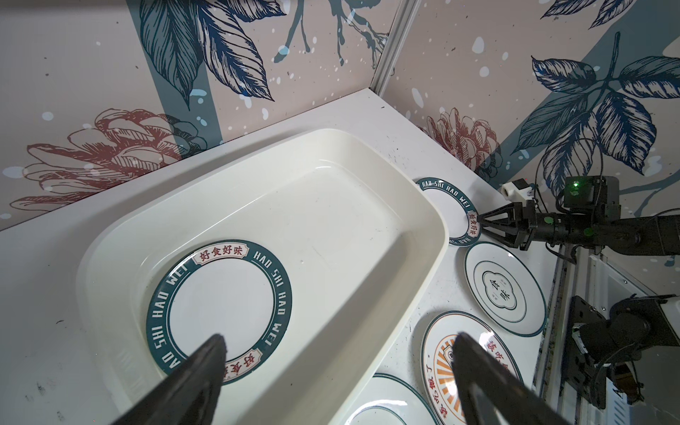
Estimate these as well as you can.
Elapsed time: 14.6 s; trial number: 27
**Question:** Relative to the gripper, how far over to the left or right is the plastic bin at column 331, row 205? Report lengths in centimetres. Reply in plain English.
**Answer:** Roughly 0.8 cm to the left for the plastic bin at column 331, row 205.

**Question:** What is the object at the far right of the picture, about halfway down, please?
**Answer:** It is a black robotic arm with a gripper at its end.

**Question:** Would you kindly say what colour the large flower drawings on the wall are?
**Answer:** The large flower drawings are red.

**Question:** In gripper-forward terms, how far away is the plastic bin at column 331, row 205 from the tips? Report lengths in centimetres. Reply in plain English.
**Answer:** Around 37.7 cm to go.

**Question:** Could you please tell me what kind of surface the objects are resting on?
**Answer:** A white tabletop

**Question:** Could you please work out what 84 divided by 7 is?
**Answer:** 84 divided by 7 is 12.

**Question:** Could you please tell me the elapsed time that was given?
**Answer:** The elapsed time given was 14.6 s.

